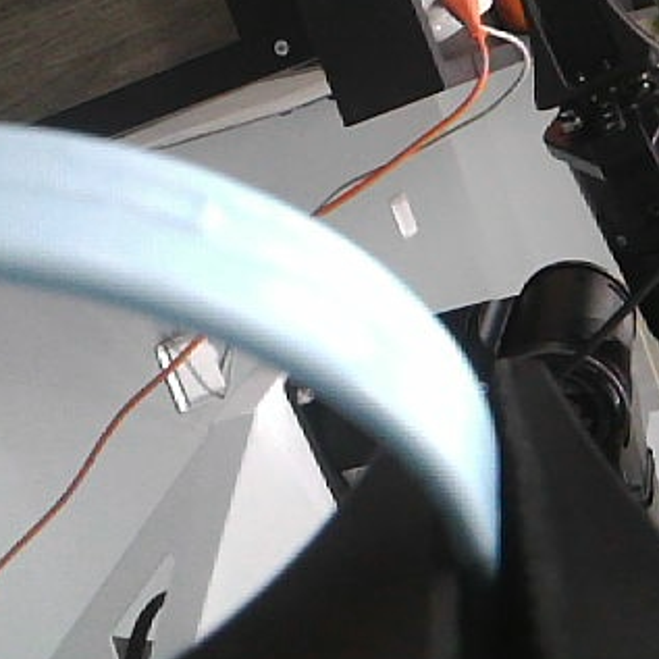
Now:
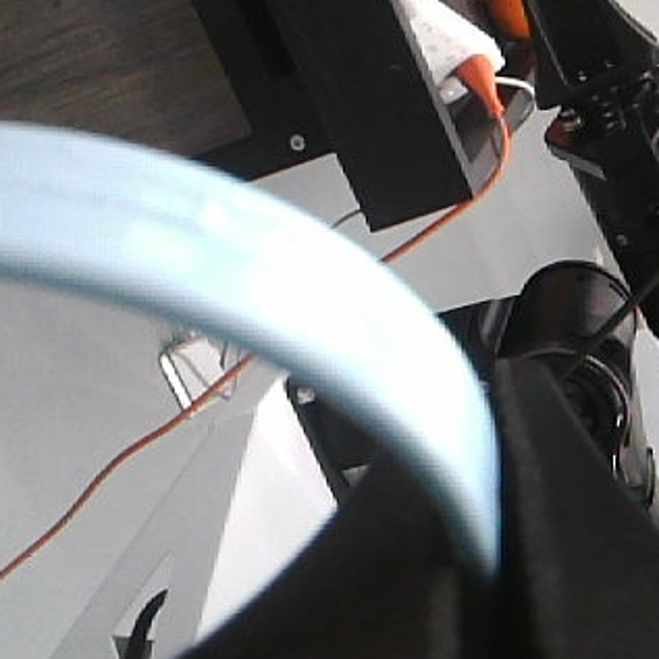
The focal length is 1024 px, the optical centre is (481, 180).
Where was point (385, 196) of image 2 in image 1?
[361, 88]
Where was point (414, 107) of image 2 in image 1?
[392, 3]
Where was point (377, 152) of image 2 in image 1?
[354, 46]
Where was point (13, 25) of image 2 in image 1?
out of view
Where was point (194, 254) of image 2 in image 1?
moved
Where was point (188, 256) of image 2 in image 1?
moved
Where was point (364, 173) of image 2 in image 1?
[342, 68]
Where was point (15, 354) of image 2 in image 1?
[13, 323]
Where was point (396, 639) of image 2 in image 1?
on the gripper
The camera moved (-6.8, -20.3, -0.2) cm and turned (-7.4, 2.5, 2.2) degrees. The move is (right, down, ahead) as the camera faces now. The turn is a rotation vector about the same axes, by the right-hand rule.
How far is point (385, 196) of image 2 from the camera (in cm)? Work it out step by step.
Same point in image 1: (361, 88)
Lens distortion: small
With the camera's turn undone = (361, 88) rotated by (7.4, -2.5, -2.2) degrees = (306, -43)
Disparity in y = -43 − 196 = -239 px
Pixels from centre = -43 − 180 = -223 px
Depth = (focal length × move down − pixels from centre × move ahead) / disparity = (1024 × (-20.3) − (-223) × (-0.2)) / (-239) = (-20787.2 − 44.6) / (-239) = -20831.8 / (-239) = 87.2 cm
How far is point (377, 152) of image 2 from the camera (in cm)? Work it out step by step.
Same point in image 1: (354, 46)
Lens distortion: small
With the camera's turn undone = (354, 46) rotated by (7.4, -2.5, -2.2) degrees = (297, -87)
Disparity in y = -87 − 152 = -239 px
Pixels from centre = -87 − 180 = -267 px
Depth = (focal length × move down − pixels from centre × move ahead) / disparity = (1024 × (-20.3) − (-267) × (-0.2)) / (-239) = (-20787.2 − 53.4) / (-239) = -20840.6 / (-239) = 87.2 cm
